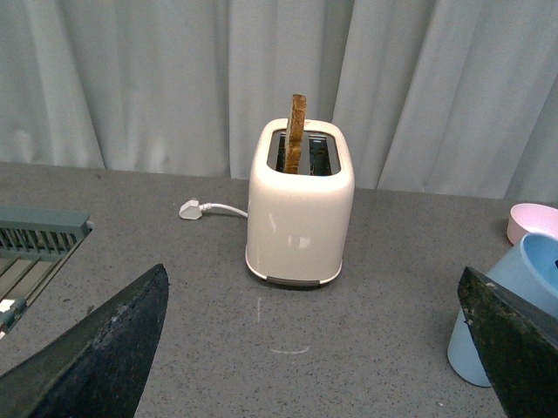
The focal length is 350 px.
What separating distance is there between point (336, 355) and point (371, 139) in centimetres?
42.6

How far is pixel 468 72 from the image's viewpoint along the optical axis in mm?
586

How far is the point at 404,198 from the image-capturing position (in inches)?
27.73

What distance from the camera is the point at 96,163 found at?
2.435 feet

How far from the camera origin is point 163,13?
57.3cm

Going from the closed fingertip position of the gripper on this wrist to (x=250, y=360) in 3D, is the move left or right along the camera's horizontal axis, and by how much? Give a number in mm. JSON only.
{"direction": "left", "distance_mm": 41}

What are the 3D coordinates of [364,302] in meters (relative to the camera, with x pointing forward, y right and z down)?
(0.465, 0.116, 0.118)

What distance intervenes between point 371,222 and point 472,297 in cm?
54.5

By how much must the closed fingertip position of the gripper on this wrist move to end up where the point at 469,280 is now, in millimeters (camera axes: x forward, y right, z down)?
(-7, 42, 0)

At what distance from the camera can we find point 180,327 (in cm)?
41.7

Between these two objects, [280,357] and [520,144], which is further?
[520,144]

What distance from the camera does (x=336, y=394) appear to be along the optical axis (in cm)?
35.9

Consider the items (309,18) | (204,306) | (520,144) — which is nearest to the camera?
(204,306)

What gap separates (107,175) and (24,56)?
252 millimetres

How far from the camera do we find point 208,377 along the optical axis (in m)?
0.367

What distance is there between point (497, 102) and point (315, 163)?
353mm

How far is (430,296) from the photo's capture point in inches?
18.92

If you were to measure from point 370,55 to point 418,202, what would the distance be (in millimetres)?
298

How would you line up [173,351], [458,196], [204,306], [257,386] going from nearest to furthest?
[257,386] < [173,351] < [204,306] < [458,196]

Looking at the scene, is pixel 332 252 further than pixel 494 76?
No

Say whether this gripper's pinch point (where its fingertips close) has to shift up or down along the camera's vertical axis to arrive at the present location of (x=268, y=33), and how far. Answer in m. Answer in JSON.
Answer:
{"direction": "up", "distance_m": 0.320}

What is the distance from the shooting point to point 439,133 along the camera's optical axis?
637 mm

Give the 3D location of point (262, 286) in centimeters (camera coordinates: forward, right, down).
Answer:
(47.9, -2.1, 10.0)

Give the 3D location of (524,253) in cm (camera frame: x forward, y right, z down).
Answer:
(30.0, 21.4, 3.5)

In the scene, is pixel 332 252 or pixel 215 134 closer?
pixel 332 252

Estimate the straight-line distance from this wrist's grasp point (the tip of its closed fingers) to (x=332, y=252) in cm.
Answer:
35.1

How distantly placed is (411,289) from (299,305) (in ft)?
0.537
